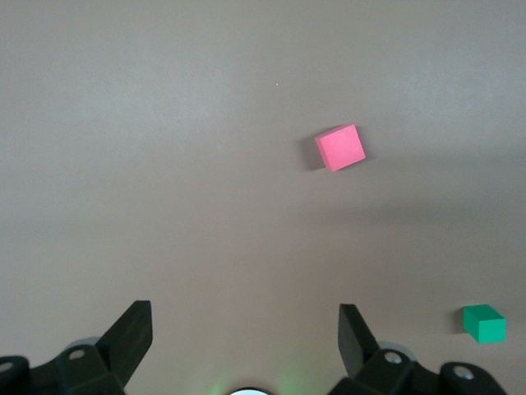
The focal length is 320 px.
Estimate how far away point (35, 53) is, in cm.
55.0
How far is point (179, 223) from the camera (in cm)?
61.5
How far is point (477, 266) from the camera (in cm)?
62.4
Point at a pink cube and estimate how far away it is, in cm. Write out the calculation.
Position in the image: (340, 147)
Endpoints: (321, 154), (359, 140)
Size in the image = sqrt((359 - 321)^2 + (154 - 140)^2) = 40 px
Physical size ≈ 6.5 cm
Depth = focal length * physical size / size in the image = 320 * 6.5 / 40 = 52.0 cm
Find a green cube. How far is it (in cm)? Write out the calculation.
Position in the image: (485, 324)
Endpoints: (484, 304), (484, 342)
Size in the image = 342 - 304 = 38 px
Physical size ≈ 7.2 cm
Depth = focal length * physical size / size in the image = 320 * 7.2 / 38 = 60.6 cm
